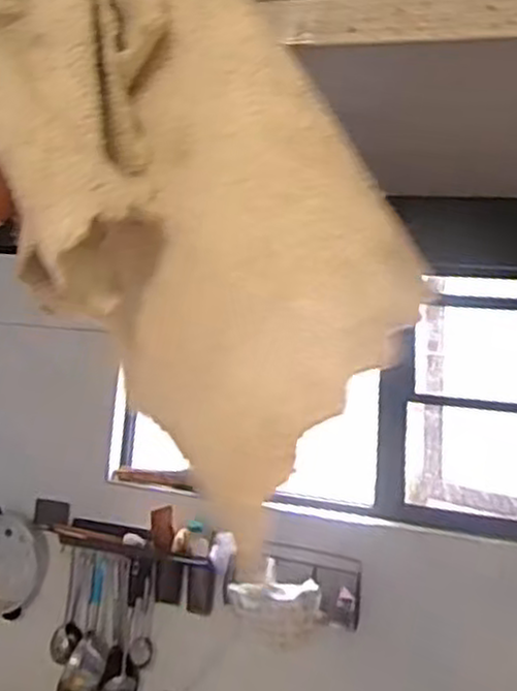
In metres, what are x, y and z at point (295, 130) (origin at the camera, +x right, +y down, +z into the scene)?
(0.008, -0.049, 0.162)

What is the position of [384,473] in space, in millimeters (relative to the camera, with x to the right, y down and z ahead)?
(367, 356, 2392)

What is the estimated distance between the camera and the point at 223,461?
263.2 centimetres

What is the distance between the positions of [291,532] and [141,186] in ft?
7.233

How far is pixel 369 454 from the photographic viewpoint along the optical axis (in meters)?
2.403

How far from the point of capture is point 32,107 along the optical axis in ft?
0.561

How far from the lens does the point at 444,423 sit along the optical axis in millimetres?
2575

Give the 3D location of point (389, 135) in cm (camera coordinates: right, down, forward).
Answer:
(8.4, -13.8, 47.0)

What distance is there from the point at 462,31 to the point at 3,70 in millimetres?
144

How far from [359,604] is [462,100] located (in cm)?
208.6

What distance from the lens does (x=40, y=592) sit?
2494mm

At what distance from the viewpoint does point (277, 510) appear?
231.6 cm

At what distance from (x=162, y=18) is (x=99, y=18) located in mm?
18

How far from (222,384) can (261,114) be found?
8.141 ft

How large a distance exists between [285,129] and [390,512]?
90.11 inches

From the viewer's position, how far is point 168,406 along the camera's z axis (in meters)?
2.630

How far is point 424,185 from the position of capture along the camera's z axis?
49.2cm

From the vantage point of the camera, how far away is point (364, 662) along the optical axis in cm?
233.4
